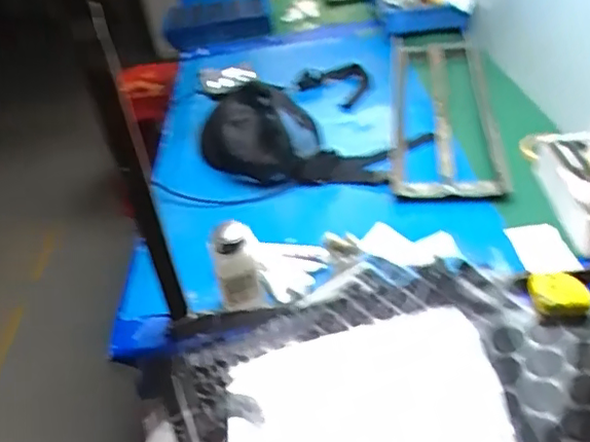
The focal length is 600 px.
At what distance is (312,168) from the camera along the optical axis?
3.404 ft

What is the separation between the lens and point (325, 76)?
1411 mm

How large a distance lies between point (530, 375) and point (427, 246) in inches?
8.70

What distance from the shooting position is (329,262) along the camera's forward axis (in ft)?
2.695

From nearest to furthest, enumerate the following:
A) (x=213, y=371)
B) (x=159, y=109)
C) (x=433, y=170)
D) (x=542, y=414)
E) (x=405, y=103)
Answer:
(x=542, y=414) < (x=213, y=371) < (x=433, y=170) < (x=405, y=103) < (x=159, y=109)

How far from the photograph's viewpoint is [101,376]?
72.86 inches

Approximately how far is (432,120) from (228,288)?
1.902 feet

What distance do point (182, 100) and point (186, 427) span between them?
80.3 centimetres

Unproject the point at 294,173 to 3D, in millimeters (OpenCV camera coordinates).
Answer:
(-1, -81, 1014)

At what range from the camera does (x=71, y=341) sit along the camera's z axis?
1592 millimetres

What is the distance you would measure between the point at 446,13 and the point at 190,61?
2.219 feet

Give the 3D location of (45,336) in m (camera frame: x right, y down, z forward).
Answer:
(-0.655, 0.304, 1.573)

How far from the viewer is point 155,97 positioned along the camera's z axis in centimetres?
208.7

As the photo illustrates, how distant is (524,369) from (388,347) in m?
0.153

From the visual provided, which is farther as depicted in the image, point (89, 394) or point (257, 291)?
point (89, 394)

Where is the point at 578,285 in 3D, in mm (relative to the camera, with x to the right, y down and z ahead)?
(351, 80, 742)

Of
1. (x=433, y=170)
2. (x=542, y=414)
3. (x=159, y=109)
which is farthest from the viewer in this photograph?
(x=159, y=109)

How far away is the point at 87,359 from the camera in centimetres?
171.5

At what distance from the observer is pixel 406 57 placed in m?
1.407

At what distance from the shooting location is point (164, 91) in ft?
6.889

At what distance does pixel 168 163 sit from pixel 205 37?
56.7 centimetres

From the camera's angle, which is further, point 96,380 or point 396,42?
point 96,380

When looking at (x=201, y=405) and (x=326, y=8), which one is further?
(x=326, y=8)
